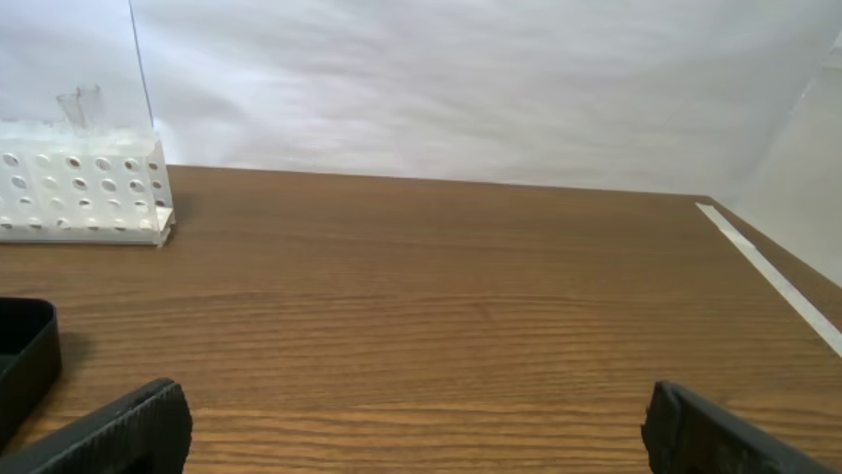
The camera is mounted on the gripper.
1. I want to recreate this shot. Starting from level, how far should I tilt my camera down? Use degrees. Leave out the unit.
29
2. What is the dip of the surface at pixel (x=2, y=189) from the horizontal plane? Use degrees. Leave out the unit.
89
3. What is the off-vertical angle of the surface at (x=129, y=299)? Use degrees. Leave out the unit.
90
